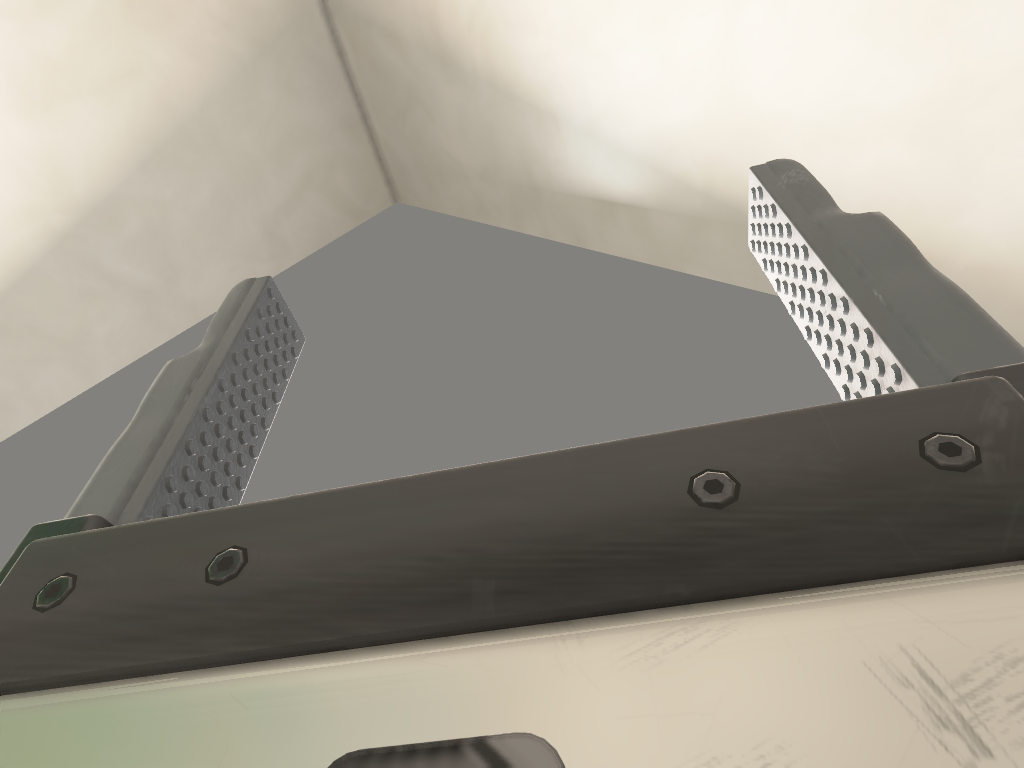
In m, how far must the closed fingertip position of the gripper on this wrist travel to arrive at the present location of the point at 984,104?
1.80

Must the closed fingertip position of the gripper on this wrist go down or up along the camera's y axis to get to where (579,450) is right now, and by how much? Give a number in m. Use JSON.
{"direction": "down", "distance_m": 0.036}

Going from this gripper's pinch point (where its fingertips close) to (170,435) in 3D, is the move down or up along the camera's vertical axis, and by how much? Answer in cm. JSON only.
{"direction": "down", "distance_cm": 3.8}

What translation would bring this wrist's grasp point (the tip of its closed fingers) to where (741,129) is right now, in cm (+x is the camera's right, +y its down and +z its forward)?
(69.1, -73.5, 175.1)

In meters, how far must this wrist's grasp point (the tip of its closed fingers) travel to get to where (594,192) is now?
2.46

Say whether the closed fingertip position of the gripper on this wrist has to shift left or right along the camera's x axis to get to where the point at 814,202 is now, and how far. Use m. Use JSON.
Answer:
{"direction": "right", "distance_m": 0.057}

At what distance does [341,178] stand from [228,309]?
345.6 centimetres

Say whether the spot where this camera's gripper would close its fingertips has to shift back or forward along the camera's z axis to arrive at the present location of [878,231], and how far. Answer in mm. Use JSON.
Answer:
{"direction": "back", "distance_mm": 44}

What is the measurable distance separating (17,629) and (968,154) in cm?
195.9

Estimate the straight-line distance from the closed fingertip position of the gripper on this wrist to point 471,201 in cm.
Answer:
307.7

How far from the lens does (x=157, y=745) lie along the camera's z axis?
0.172 ft

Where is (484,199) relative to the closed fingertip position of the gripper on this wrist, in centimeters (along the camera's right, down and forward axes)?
(-13.0, -84.9, 286.2)

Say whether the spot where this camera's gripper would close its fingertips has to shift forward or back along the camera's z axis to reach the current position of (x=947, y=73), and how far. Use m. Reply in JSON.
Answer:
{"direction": "forward", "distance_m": 1.317}

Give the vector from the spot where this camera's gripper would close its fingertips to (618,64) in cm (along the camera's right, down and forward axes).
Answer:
(34.8, -101.2, 191.1)

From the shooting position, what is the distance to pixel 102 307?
8.999ft

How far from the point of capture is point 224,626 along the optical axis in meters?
0.06

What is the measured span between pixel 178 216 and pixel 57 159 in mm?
478

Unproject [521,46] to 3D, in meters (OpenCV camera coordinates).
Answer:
(0.034, -1.225, 2.297)

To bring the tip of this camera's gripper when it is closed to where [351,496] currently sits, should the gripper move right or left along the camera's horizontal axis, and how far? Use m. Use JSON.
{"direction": "left", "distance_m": 0.017}

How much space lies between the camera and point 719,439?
6.4 centimetres
